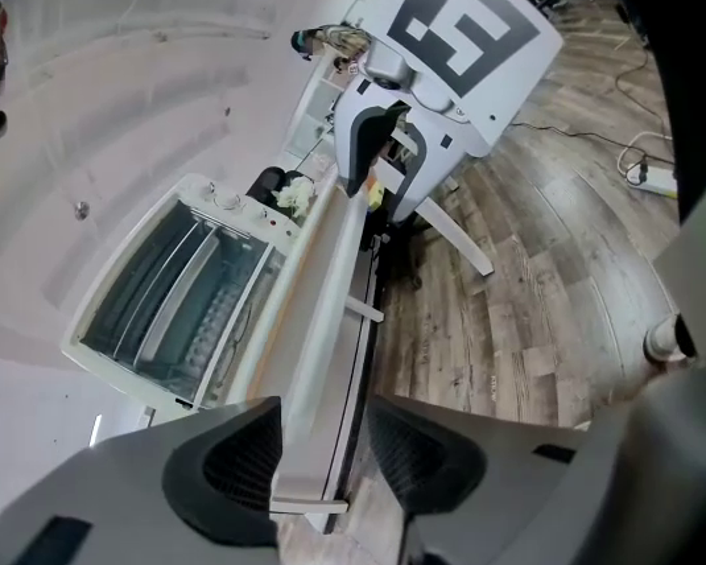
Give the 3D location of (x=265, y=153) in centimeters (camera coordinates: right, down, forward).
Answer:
(-221.0, -350.2, 455.7)

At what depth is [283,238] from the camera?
391 millimetres

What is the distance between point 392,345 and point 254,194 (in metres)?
1.27

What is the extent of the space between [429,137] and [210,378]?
0.36 meters

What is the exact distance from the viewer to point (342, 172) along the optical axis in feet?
0.59

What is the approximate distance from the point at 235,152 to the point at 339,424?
617.4 cm

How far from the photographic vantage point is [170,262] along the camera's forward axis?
0.892 ft

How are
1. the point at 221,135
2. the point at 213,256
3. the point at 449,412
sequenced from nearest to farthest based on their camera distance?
the point at 449,412
the point at 213,256
the point at 221,135

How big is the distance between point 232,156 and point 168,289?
5.99m

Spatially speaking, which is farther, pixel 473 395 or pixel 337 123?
pixel 473 395

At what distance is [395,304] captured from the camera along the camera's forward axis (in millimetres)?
1274

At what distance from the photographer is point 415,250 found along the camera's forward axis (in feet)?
4.46

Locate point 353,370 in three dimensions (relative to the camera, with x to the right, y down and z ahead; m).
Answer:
(0.008, 0.531, 1.137)

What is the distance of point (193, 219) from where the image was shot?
13.07 inches

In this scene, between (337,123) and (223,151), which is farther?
(223,151)

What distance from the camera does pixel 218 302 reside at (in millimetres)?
480

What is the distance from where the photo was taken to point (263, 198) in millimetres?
1166
